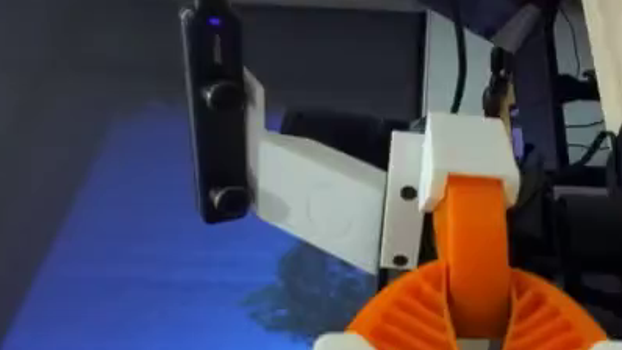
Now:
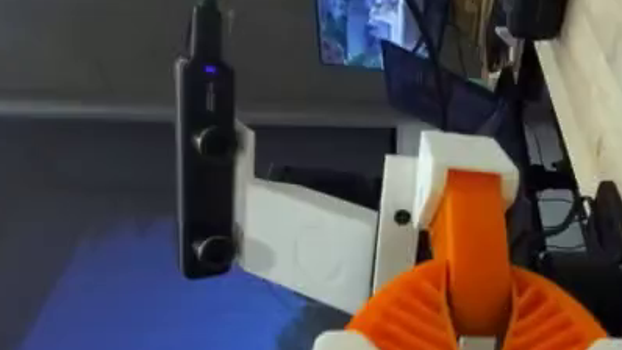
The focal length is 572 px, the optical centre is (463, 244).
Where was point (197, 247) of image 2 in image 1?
[214, 196]
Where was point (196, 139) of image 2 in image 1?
[205, 94]
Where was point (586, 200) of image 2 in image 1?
[609, 135]
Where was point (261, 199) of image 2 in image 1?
[273, 155]
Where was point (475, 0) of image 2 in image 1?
out of view
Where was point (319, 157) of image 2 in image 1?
[344, 42]
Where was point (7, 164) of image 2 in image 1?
[32, 43]
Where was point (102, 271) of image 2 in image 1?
[134, 156]
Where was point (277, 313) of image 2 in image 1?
hidden
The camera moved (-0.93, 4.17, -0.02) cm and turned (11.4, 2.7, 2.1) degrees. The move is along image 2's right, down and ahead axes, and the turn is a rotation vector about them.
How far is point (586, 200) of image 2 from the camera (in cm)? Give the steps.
Same point in image 1: (609, 135)
Lens distortion: small
Without the rotation = (609, 135) rotated by (-11.4, -2.7, -2.1) degrees = (576, 246)
Shift in y = 246 − 200 = 46 px
Pixels from centre = 246 − 244 = 2 px
Depth = (focal length × move down − pixels from centre × move ahead) / shift = (572 × 4.17 − 2 × (-0.02)) / 46 = (2385.24 − (-0.04)) / 46 = 2385.28 / 46 = 51.9 cm
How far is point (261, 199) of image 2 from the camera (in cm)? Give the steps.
Same point in image 1: (273, 155)
Lens distortion: small
Without the rotation = (273, 155) rotated by (-11.4, -2.7, -2.1) degrees = (243, 277)
Shift in y = 277 − 199 = 78 px
Pixels from centre = 277 − 244 = 33 px
Depth = (focal length × move down − pixels from centre × move ahead) / shift = (572 × 4.17 − 33 × (-0.02)) / 78 = (2385.24 − (-0.66)) / 78 = 2385.9 / 78 = 30.6 cm
